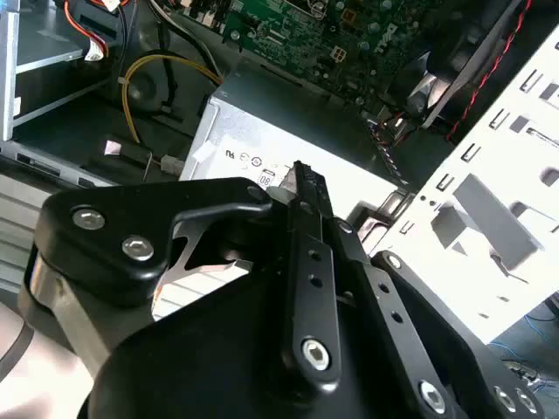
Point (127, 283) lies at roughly 6.9 cm from the camera.
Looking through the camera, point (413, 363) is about 7.1 cm away.
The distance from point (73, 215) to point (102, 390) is 3.9 cm.
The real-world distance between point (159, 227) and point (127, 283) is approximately 1.7 cm.
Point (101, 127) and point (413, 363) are 30.9 cm apart.
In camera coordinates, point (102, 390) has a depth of 5.3 cm.
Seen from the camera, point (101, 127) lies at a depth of 29.9 cm.
